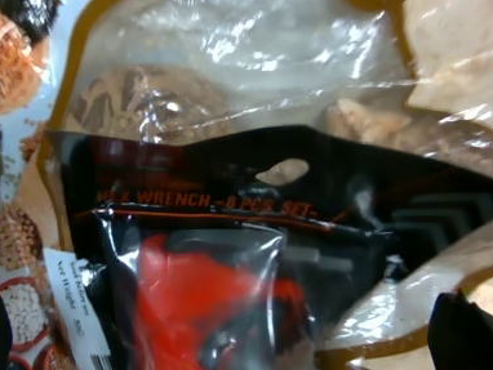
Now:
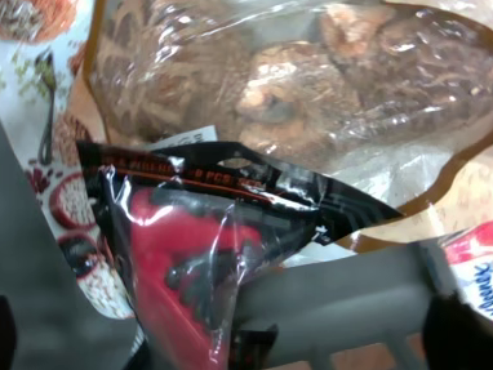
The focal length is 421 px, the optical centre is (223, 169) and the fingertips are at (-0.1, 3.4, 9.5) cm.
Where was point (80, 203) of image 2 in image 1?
[17, 315]
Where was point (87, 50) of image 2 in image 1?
[46, 133]
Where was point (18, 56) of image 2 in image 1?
out of view
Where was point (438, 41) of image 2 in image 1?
[459, 152]
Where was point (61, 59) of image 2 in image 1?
[12, 140]
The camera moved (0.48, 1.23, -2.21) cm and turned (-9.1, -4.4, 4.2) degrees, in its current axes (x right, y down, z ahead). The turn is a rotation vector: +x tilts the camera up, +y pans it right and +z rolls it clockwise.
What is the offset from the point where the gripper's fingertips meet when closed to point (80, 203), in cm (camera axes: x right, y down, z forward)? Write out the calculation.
In image 1: (17, 315)
Lens distortion: small
Corrected for the turn = (17, 315) rotated by (9.1, 4.4, -4.2) degrees = (71, 252)
Shift in y = 252 − 203 = 49 px
Pixels from centre = 252 − 169 = 83 px
Depth = (focal length × move down − pixels from centre × move ahead) ÷ shift = (421 × 1.23 − 83 × (-2.21)) ÷ 49 = (517.83 − (-183.43)) ÷ 49 = 701.26 ÷ 49 = 14.3 cm
Right of the camera = (x − centre x) × depth ÷ focal length = (80 − 223) × 14.3 ÷ 421 = -4.9 cm
Down from the camera = (y − centre y) × depth ÷ focal length = (203 − 169) × 14.3 ÷ 421 = 1.2 cm
From the fingertips = (right, down, depth) − fingertips = (-4.9, 1.2, 14.3) − (-0.1, 3.4, 9.5) = (-4.8, -2.2, 4.8) cm
Would closing now pinch that exact spot? no
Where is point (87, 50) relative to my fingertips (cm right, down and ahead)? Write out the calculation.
In image 1: (46, 133)
Lens distortion: small
Corrected for the turn = (46, 133) rotated by (9.1, 4.4, -4.2) degrees = (75, 78)
Shift in y = 78 − 50 = 28 px
Pixels from centre = 78 − 169 = -91 px
Depth = (focal length × move down − pixels from centre × move ahead) ÷ shift = (421 × 1.23 − (-91) × (-2.21)) ÷ 28 = (517.83 − 201.11) ÷ 28 = 316.72 ÷ 28 = 11.3 cm
Right of the camera = (x − centre x) × depth ÷ focal length = (87 − 223) × 11.3 ÷ 421 = -3.7 cm
Down from the camera = (y − centre y) × depth ÷ focal length = (50 − 169) × 11.3 ÷ 421 = -3.2 cm
From the fingertips = (right, down, depth) − fingertips = (-3.7, -3.2, 11.3) − (-0.1, 3.4, 9.5) = (-3.6, -6.6, 1.8) cm
Would closing now pinch that exact spot? no
